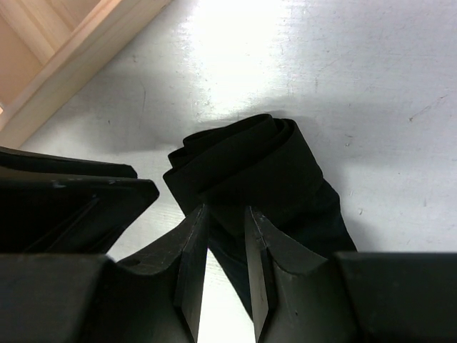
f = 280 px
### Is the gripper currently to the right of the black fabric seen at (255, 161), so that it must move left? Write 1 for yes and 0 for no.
0

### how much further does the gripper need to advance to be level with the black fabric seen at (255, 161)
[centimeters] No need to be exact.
2 cm

